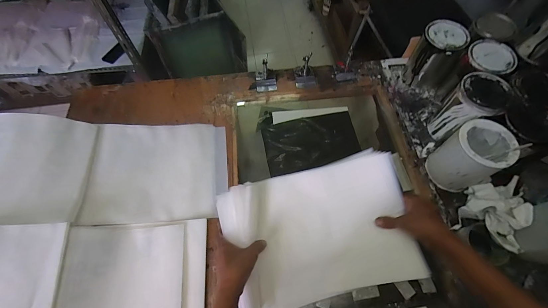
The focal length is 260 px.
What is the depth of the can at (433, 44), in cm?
72.9
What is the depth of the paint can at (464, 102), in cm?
63.4
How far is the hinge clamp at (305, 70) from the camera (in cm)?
77.0
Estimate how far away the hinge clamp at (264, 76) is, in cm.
76.2
